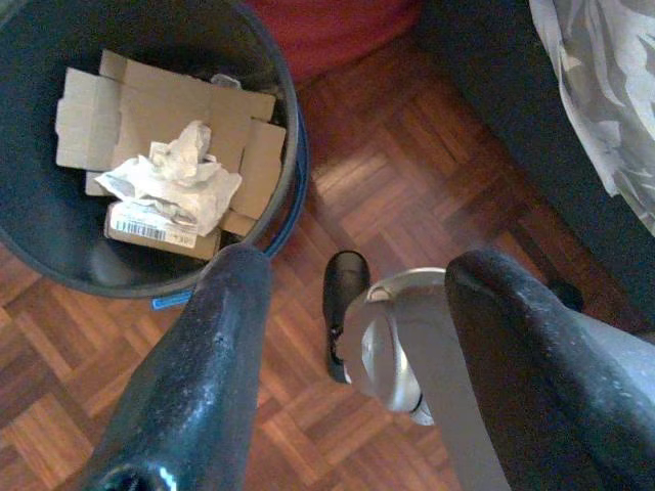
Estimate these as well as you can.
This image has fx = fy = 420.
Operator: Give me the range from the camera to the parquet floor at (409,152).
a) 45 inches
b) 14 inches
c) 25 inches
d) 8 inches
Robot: c
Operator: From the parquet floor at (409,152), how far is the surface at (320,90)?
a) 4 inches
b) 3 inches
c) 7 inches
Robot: c
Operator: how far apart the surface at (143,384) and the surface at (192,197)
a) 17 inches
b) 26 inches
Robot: a
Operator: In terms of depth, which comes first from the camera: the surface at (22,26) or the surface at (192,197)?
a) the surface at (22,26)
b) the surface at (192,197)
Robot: a
